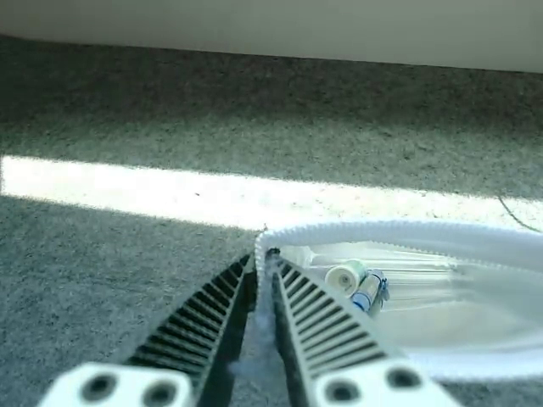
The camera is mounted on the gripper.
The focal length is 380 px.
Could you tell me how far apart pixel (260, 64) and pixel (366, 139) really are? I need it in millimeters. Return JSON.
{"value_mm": 116}
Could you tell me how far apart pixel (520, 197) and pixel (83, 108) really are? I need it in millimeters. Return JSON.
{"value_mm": 352}
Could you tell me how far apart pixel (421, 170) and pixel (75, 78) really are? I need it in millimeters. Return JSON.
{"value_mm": 296}
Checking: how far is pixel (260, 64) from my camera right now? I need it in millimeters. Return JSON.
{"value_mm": 338}
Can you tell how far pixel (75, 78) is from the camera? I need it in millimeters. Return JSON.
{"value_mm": 328}
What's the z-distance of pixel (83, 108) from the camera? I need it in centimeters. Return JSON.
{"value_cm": 31.5}
